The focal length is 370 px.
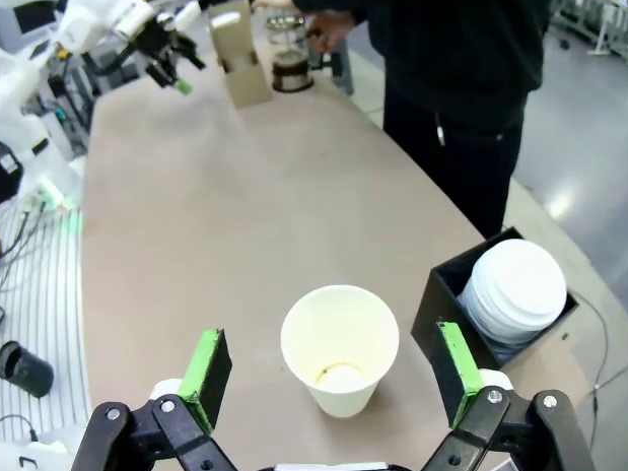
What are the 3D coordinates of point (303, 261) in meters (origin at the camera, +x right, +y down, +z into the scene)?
(-0.014, 0.036, 0.515)

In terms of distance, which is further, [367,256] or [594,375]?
[594,375]

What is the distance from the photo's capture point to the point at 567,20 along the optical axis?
3444 millimetres

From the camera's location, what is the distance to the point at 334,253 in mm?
519

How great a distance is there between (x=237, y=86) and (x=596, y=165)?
7.417 ft

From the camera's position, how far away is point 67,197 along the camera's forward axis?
33.67 inches

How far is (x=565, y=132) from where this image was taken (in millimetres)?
2079

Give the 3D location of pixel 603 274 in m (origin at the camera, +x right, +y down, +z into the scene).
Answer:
(1.380, 0.178, 1.373)

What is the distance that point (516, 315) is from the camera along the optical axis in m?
0.273

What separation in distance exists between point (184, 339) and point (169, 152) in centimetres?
42.0

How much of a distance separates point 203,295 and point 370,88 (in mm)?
2359

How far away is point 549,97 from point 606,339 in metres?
2.046

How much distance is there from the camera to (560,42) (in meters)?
3.231

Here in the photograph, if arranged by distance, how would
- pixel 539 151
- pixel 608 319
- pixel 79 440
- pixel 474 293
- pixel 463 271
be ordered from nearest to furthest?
pixel 474 293 → pixel 463 271 → pixel 79 440 → pixel 608 319 → pixel 539 151

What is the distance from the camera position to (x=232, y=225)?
569mm

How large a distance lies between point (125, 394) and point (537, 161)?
7.395 ft

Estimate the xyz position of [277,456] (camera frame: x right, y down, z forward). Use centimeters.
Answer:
(-4.0, 24.1, 35.3)

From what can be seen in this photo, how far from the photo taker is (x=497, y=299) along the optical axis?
0.930 ft

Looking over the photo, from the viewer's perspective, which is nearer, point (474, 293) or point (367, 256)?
point (474, 293)

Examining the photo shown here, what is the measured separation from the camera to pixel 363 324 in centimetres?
32.7

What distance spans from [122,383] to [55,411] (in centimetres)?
29.0

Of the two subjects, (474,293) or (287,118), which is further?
(287,118)

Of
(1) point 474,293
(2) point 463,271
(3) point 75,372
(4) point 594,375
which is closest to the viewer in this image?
(1) point 474,293
